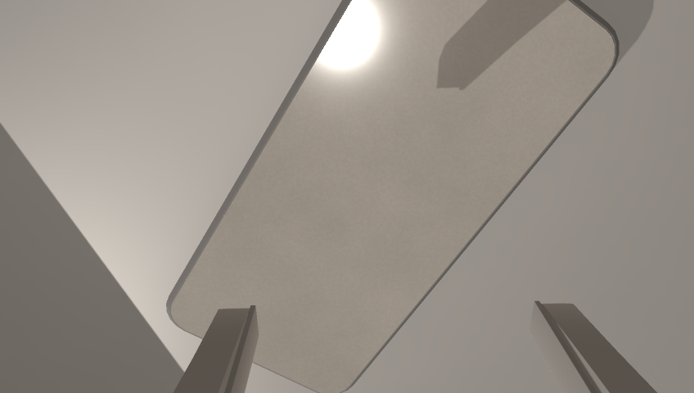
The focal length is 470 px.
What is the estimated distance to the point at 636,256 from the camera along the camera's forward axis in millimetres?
152

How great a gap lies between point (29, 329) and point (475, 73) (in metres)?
0.16

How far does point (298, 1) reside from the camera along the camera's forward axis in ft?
0.40

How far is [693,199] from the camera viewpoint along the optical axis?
14.4 cm

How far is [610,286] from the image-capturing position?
0.512ft

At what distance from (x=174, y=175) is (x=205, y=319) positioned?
0.05 meters

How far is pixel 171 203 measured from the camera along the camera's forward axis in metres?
0.14

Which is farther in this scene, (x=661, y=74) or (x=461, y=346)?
(x=461, y=346)

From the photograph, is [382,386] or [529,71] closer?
[529,71]

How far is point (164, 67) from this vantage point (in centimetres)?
12.6

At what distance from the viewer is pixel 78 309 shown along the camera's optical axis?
0.510ft

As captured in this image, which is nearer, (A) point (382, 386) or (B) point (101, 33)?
(B) point (101, 33)

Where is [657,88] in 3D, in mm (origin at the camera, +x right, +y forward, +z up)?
(87, 131, 30)

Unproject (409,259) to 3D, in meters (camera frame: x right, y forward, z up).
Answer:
(0.019, 0.141, -0.019)

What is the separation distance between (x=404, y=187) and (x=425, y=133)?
1.6 cm

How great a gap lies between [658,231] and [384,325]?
92 millimetres

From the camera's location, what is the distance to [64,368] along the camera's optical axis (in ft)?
0.54

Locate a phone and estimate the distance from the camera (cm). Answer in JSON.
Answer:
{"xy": [387, 171], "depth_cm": 13.0}
